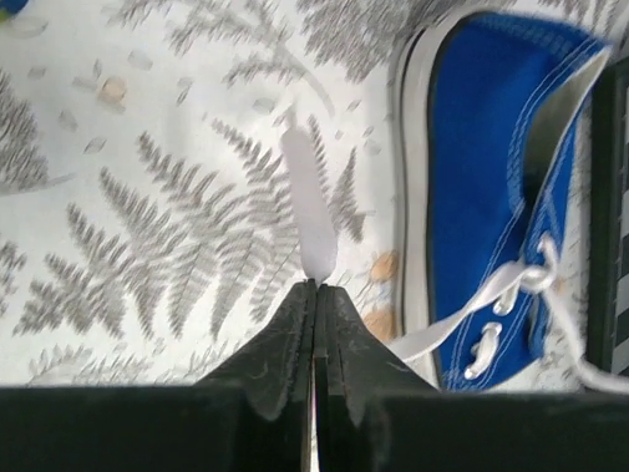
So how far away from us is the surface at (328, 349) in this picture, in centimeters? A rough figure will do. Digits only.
10
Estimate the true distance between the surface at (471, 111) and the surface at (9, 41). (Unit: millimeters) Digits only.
170
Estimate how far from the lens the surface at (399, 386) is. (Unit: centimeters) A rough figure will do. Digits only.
8
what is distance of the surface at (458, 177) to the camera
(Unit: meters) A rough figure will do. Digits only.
0.24
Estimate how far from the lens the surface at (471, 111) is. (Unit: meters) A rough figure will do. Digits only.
0.22
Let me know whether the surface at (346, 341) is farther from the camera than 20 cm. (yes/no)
No.
